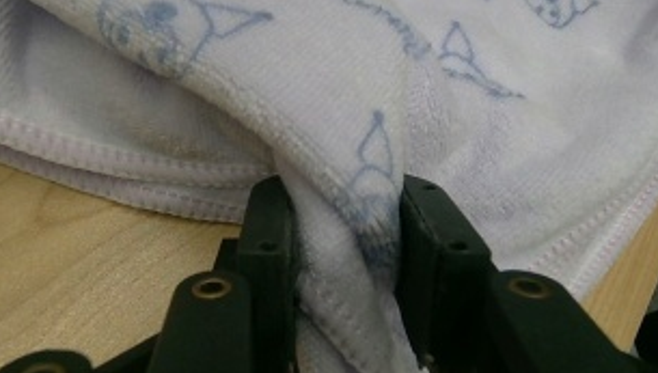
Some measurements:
**Question:** How far does the spot at (462, 283) lie from the point of view of this shot? Give it in centimeters. Just the number.
**Answer:** 7

**Question:** What's the camera's distance to the spot at (7, 208)? Give it in centimeters. Just the number.
**Answer:** 10

**Question:** Where along the depth axis is the spot at (136, 249), counting from the camera? Give it in centimeters. Just the number.
**Answer:** 10

